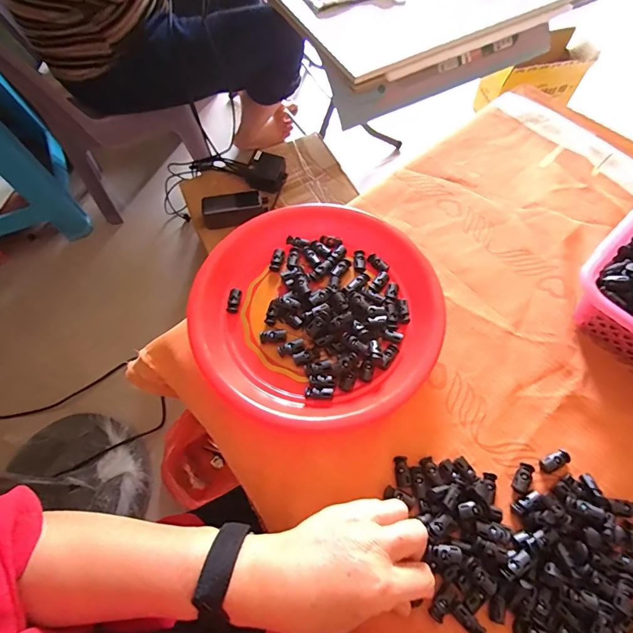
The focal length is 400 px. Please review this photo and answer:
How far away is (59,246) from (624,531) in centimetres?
133.7

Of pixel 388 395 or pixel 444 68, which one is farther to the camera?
pixel 444 68

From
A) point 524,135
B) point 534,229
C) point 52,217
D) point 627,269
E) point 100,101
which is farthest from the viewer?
point 52,217

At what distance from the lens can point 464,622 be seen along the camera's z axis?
32.0cm

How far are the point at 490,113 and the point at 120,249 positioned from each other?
3.366ft

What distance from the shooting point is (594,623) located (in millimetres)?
311

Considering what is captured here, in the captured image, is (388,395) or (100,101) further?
(100,101)

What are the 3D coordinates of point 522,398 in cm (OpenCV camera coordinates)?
(20.9, 8.3, 40.6)

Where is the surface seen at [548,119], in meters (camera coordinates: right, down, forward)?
(0.341, -0.290, 0.591)

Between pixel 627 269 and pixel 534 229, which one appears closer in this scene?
pixel 627 269

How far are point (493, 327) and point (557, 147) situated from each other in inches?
12.34

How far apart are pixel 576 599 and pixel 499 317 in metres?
0.260

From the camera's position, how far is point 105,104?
2.916ft

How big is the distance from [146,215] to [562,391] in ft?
3.670

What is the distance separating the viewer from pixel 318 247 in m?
0.466

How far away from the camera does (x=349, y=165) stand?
3.871ft

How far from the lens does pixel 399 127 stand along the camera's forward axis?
1.190 meters

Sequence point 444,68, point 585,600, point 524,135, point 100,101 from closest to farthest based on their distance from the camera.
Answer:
point 585,600 → point 524,135 → point 444,68 → point 100,101

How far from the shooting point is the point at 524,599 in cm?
32.1

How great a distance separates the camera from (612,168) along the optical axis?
0.543 meters

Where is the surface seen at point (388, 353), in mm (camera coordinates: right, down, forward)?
(74, 37, 407)

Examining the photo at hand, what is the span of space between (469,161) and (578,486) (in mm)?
420

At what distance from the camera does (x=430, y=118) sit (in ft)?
3.968
